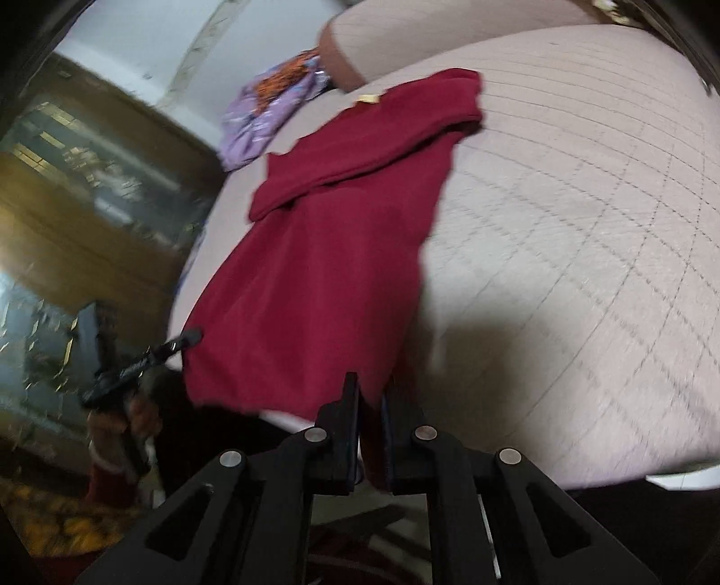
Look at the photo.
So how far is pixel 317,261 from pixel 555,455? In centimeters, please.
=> 20.3
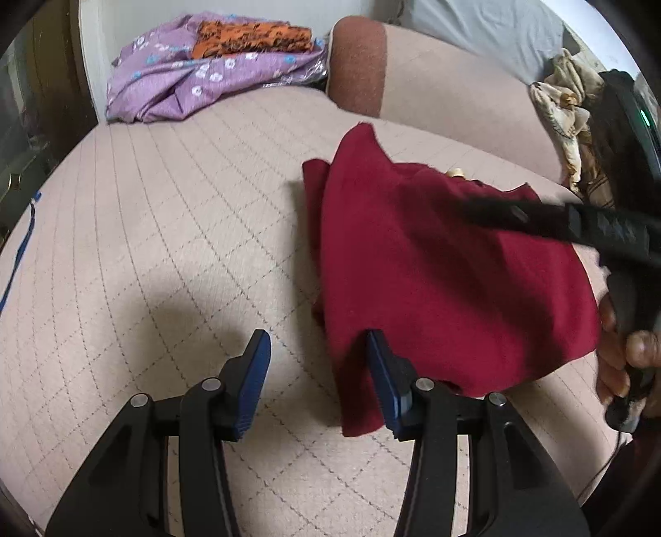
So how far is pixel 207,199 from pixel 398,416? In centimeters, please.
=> 22.9
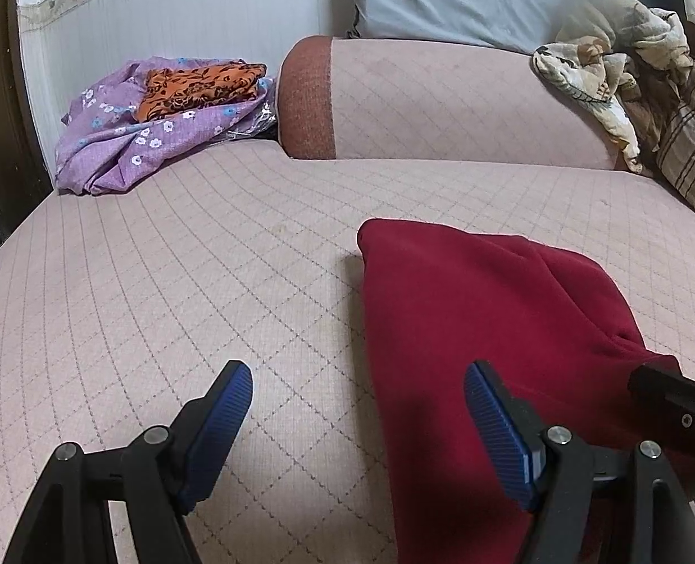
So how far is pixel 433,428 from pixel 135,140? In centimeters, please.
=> 70.6
